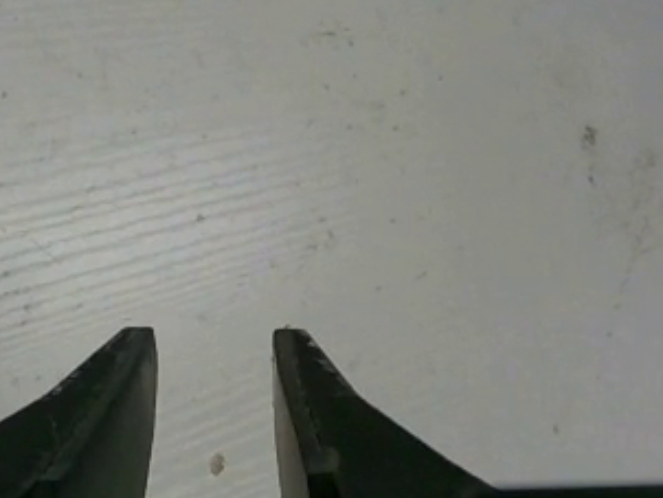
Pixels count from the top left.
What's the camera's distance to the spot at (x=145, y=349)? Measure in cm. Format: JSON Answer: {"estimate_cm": 13.5}
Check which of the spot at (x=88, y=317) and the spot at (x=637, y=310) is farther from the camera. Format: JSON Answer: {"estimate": "spot at (x=637, y=310)"}
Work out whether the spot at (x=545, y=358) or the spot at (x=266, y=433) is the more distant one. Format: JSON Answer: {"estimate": "spot at (x=545, y=358)"}
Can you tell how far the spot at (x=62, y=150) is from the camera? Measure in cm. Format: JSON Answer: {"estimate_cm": 23.2}
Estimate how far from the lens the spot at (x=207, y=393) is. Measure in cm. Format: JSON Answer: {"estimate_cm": 23.6}
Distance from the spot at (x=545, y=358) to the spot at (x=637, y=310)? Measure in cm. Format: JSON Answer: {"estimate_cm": 5.3}
